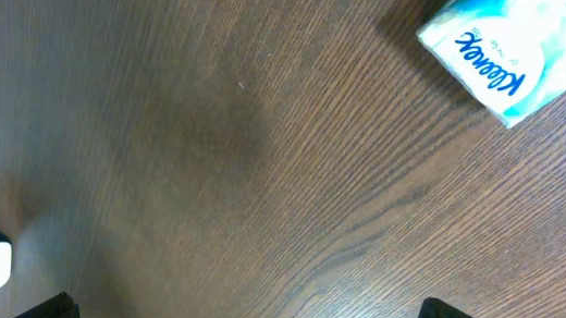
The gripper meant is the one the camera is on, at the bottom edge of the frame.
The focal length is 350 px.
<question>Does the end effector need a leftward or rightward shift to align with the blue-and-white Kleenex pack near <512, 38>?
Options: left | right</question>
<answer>right</answer>
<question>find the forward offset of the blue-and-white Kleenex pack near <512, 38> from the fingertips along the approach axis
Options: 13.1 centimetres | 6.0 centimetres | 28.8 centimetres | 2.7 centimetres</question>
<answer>6.0 centimetres</answer>
